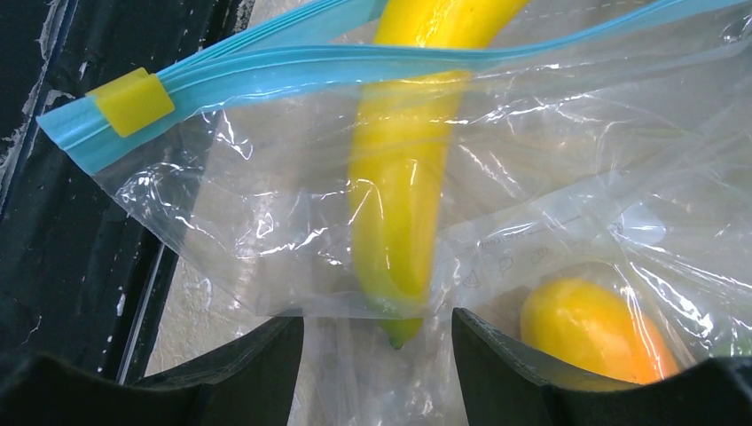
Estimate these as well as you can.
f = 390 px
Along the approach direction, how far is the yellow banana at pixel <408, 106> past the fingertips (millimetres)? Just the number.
33
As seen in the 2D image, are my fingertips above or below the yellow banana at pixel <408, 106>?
below
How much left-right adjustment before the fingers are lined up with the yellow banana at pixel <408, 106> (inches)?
0.4 right
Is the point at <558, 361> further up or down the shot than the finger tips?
down
